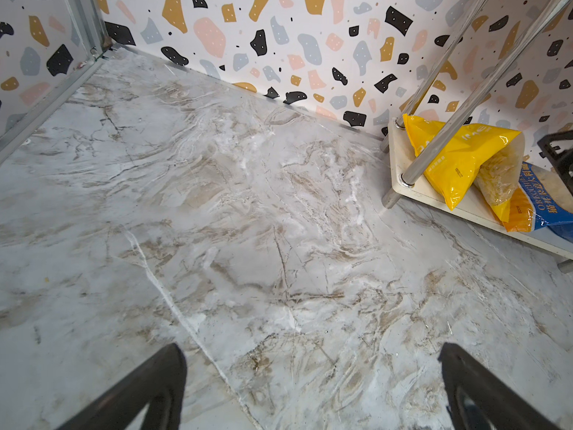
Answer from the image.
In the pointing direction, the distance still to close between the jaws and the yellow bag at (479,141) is 35.0 cm.
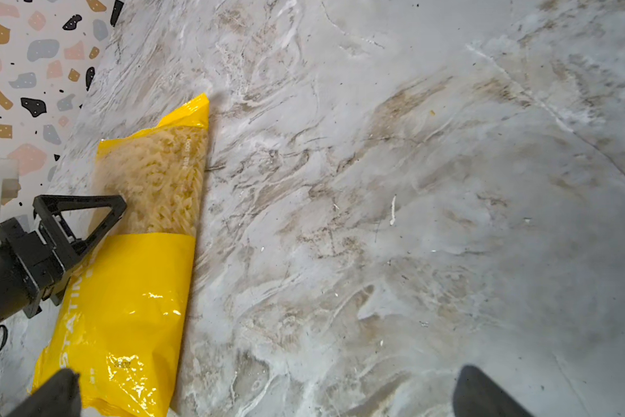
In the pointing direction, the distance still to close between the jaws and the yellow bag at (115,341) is 16.1 cm.
